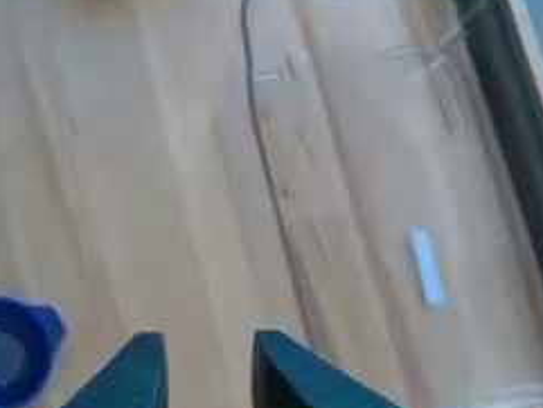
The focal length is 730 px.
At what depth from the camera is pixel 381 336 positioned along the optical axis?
39.9cm

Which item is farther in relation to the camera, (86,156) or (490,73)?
(490,73)

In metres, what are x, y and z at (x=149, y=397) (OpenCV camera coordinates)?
(-0.013, 0.021, 0.079)

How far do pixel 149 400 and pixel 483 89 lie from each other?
403 millimetres

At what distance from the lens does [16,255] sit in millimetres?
352

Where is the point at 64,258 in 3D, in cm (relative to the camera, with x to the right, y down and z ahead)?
(-10.5, 2.7, 35.9)

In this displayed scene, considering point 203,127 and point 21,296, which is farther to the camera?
point 203,127

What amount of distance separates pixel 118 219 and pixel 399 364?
16.7 cm

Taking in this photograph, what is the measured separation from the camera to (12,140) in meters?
0.363

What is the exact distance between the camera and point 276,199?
0.399 m

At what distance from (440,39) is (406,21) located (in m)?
0.022

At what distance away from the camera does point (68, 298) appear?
0.355 meters

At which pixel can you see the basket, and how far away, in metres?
[251,55], 0.413 metres

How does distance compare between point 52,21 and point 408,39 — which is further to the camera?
point 408,39

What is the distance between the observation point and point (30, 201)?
360 millimetres

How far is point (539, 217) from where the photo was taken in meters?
0.435

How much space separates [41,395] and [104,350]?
0.125 feet

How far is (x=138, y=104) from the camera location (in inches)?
15.26
